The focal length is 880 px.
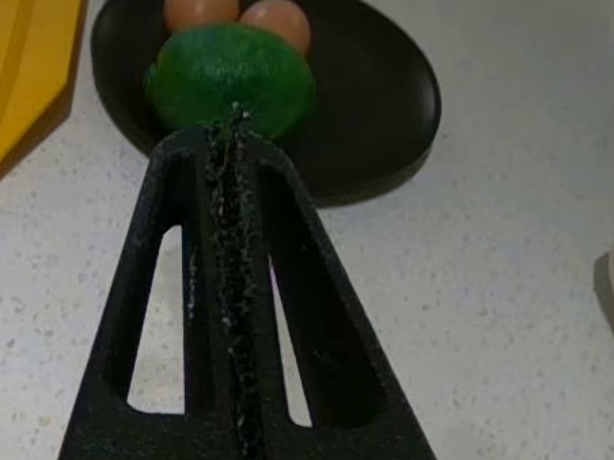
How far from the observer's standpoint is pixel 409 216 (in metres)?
0.480

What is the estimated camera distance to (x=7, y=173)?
0.421m

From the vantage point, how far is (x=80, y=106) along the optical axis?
0.468 metres

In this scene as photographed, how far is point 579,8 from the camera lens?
67.8cm

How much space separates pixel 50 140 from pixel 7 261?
8.6cm

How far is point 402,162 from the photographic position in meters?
0.482

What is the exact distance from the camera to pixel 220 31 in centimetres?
43.1

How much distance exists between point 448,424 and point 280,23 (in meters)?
0.226

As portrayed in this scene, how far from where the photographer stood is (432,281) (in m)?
0.455

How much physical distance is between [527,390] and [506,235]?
0.313 feet

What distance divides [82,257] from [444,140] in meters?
0.235

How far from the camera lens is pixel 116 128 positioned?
18.25 inches

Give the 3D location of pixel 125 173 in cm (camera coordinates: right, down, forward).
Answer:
(-9.4, -2.9, 44.4)

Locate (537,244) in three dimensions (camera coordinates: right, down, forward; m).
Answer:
(0.117, 0.008, 0.493)

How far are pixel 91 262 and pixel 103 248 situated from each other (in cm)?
1.0

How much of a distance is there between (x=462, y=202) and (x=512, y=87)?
12.5 centimetres

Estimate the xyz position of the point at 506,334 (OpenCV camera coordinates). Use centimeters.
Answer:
(9.2, 5.0, 44.5)

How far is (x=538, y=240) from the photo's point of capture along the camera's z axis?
0.496m
